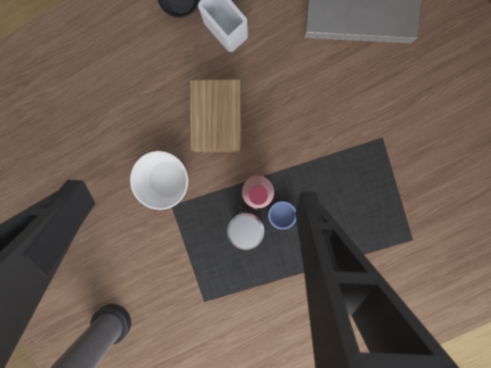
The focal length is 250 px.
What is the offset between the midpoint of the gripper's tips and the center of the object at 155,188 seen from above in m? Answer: 0.174
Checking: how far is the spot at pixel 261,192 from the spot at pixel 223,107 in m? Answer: 0.211
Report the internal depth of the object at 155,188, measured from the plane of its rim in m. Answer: 0.048
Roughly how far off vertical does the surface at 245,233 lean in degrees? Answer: 90
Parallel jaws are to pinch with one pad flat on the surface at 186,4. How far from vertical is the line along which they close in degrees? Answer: 0
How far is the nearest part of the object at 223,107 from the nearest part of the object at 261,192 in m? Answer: 0.058
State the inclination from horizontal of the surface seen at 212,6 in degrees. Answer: 89
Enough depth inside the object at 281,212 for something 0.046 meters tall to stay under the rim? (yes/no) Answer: no
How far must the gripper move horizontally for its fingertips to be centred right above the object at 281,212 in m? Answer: 0.123
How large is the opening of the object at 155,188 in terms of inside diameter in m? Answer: 0.116
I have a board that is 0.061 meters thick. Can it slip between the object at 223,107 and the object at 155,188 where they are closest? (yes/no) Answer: no
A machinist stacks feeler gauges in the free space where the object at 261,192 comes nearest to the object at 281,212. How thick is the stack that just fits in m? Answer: 0.022
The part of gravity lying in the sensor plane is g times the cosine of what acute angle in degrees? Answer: 86
